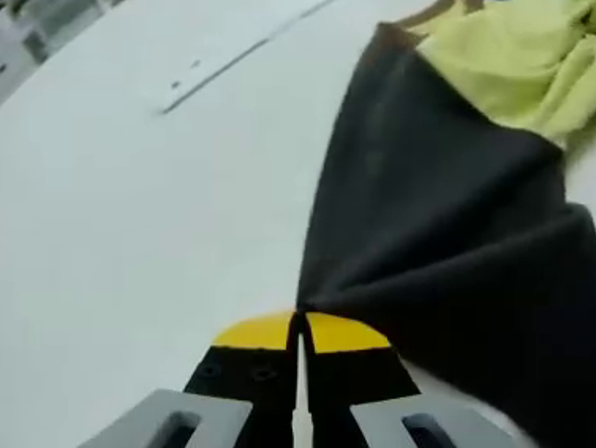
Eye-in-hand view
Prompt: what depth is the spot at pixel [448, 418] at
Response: ~5.8 cm

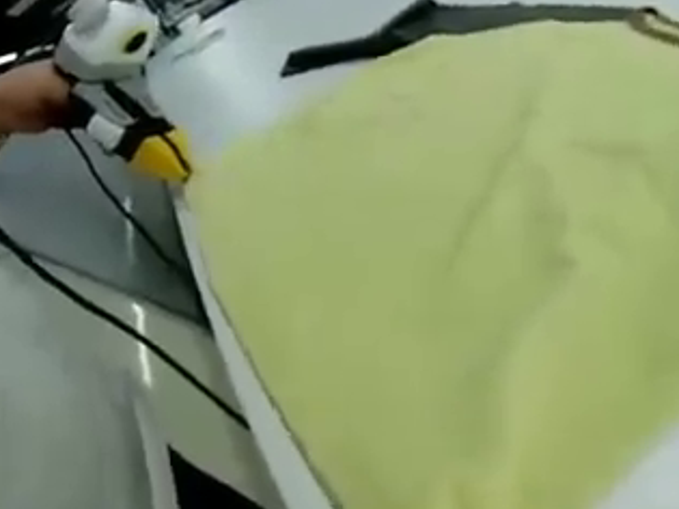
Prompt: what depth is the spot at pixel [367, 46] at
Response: ~42.5 cm

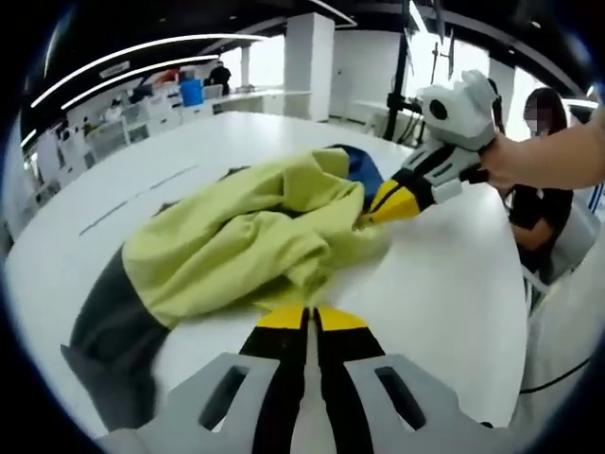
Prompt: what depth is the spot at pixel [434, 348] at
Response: ~10.8 cm

